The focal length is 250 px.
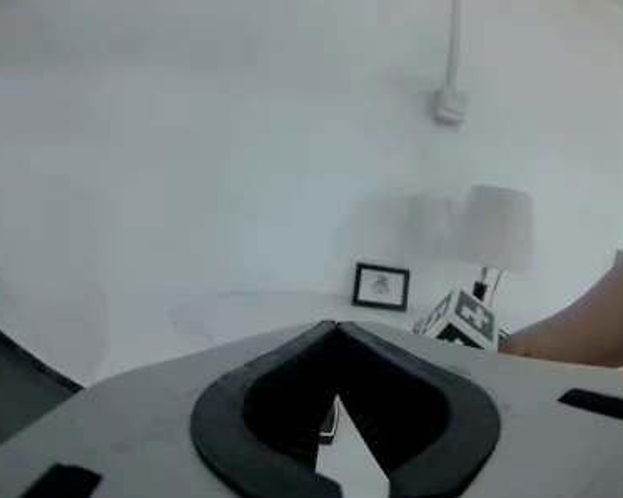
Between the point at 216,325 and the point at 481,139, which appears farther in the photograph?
the point at 481,139

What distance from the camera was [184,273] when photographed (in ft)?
2.274

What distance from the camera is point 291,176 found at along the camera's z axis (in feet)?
2.065

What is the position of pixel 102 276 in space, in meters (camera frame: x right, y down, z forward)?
(-0.668, 0.114, 0.708)

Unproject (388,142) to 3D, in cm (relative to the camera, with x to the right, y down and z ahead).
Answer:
(20.3, -27.6, 60.6)

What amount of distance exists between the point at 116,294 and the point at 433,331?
34.81 inches

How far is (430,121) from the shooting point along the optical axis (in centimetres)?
58.9

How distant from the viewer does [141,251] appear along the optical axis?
684 millimetres

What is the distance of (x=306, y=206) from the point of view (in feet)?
2.123

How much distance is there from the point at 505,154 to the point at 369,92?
460 mm

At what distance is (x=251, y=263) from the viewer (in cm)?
68.2

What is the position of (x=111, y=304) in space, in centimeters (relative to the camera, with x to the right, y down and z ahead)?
(-64.9, 20.6, 72.8)

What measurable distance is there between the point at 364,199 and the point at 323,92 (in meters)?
0.307

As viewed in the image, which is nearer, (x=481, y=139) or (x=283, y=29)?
(x=283, y=29)

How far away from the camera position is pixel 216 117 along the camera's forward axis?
1.953ft

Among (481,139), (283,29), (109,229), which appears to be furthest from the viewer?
(109,229)

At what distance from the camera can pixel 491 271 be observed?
2.242 ft

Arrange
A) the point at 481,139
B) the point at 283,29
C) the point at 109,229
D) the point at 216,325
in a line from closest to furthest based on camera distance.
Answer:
1. the point at 216,325
2. the point at 283,29
3. the point at 481,139
4. the point at 109,229

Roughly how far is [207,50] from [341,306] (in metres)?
0.793

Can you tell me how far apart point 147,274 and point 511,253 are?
928 millimetres

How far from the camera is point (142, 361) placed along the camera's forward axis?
30.07 inches

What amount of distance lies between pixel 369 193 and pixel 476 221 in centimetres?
27.4

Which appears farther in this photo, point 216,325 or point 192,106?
point 192,106
